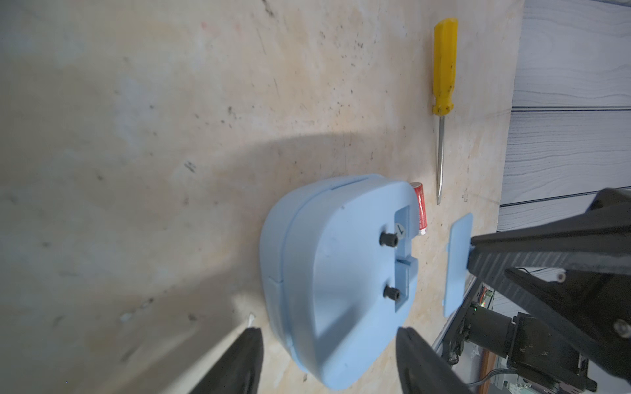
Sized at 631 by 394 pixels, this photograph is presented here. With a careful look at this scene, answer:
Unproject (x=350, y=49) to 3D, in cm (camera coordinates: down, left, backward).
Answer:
(-8.4, -1.6, -12.5)

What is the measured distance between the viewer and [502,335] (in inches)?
13.75

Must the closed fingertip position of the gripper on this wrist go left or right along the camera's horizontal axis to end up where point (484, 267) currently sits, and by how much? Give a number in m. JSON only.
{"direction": "right", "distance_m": 0.082}

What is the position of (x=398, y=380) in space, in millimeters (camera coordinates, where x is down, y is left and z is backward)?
(180, -85, -246)

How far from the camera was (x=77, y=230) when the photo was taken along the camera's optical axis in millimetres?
62

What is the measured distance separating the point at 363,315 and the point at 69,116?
0.384 feet

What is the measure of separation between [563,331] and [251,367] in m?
0.145

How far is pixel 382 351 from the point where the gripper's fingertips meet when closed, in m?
0.047

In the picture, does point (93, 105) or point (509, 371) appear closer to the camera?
point (93, 105)

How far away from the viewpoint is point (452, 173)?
27.7 centimetres

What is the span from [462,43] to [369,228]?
0.881 ft

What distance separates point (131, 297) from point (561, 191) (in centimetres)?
75.5

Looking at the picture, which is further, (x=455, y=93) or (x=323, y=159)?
(x=455, y=93)

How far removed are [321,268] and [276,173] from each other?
0.050 m

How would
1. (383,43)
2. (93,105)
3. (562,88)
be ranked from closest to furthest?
(93,105) → (383,43) → (562,88)

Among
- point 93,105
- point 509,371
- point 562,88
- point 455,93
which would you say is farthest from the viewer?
point 562,88

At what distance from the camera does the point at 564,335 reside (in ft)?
0.347

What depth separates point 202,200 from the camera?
8.3cm

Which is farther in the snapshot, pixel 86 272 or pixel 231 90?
pixel 231 90

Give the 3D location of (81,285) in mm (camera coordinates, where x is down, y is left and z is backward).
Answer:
(21, 70, -64)

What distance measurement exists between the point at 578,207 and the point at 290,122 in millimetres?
717

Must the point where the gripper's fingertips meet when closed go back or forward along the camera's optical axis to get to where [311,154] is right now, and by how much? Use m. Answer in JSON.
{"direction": "forward", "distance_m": 0.021}

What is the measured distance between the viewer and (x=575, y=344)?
0.104 metres

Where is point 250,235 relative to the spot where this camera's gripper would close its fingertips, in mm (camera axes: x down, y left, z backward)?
(-39, 32, -4)

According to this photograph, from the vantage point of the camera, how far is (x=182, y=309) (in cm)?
8.4

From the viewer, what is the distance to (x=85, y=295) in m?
0.065

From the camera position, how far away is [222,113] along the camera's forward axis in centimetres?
8.3
